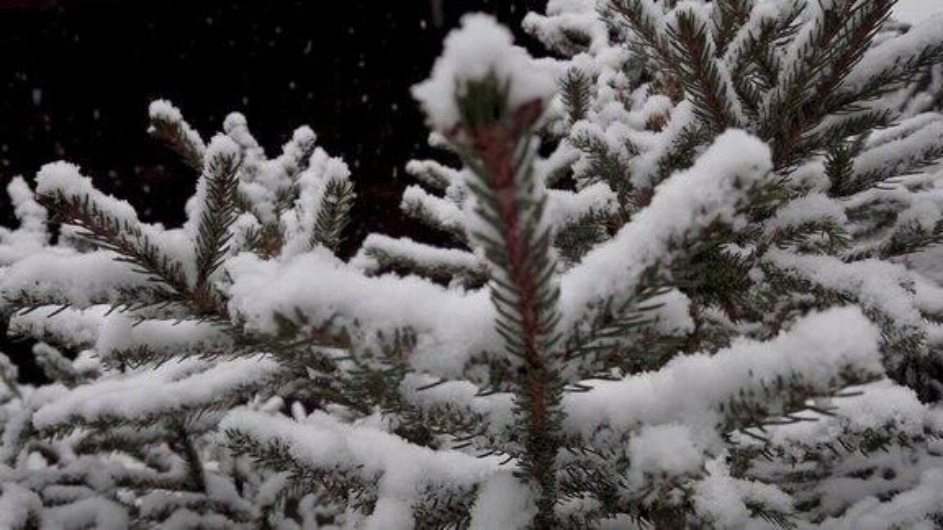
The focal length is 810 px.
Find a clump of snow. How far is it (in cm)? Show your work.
Location: (730, 373)
Edge pixels: (567, 419), (878, 334)
Apparent size = √((878 - 567)² + (419 - 334)²) = 322 px
Real size ≈ 17.0 cm
Depth = focal length × real size / apparent size = 810 × 17.0 / 322 = 42.8 cm
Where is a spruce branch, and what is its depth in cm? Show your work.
Location: (216, 211)
Edge pixels: (203, 291), (221, 138)
Apparent size = √((221 - 203)² + (291 - 138)²) = 154 px
Real size ≈ 10.6 cm
Depth = focal length × real size / apparent size = 810 × 10.6 / 154 = 55.8 cm
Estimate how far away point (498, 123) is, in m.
0.303
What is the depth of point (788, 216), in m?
0.738
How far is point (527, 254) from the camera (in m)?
0.351
